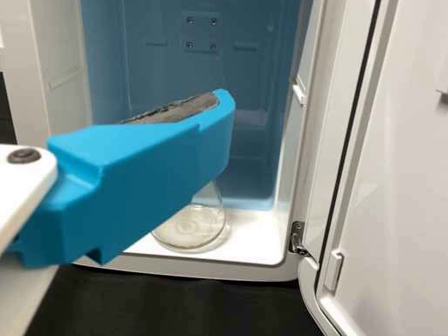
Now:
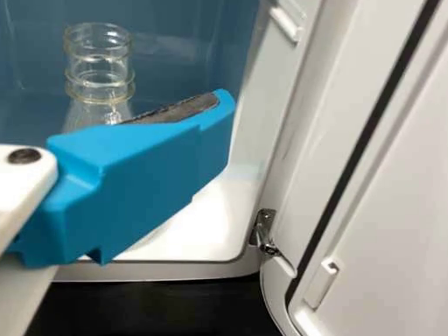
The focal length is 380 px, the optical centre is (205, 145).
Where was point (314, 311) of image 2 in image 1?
[334, 294]
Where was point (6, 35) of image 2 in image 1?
[127, 113]
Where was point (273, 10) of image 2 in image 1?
[294, 87]
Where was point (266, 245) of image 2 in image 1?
[298, 247]
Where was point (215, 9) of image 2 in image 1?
[269, 87]
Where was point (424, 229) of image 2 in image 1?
[380, 212]
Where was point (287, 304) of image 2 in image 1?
[315, 292]
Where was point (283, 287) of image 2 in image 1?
[312, 279]
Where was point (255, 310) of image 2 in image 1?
[296, 306]
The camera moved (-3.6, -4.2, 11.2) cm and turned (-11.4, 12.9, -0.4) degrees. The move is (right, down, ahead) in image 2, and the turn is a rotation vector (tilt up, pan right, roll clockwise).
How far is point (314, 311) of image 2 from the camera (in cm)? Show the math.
In image 1: (334, 294)
Lens distortion: small
Corrected for the turn = (334, 294) rotated by (11.4, -12.9, 0.4) degrees = (239, 208)
Disparity in y = 208 - 311 = -103 px
Pixels from centre = 208 - 145 = 63 px
Depth = (focal length * move down - pixels from centre * move ahead) / disparity = (380 * (-4.2) - 63 * 11.2) / (-103) = (-1596 - 705.6) / (-103) = -2301.6 / (-103) = 22.3 cm
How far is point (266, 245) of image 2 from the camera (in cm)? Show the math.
In image 1: (298, 247)
Lens distortion: small
Corrected for the turn = (298, 247) rotated by (11.4, -12.9, 0.4) degrees = (208, 167)
Disparity in y = 167 - 245 = -78 px
Pixels from centre = 167 - 145 = 22 px
Depth = (focal length * move down - pixels from centre * move ahead) / disparity = (380 * (-4.2) - 22 * 11.2) / (-78) = (-1596 - 246.4) / (-78) = -1842.4 / (-78) = 23.6 cm
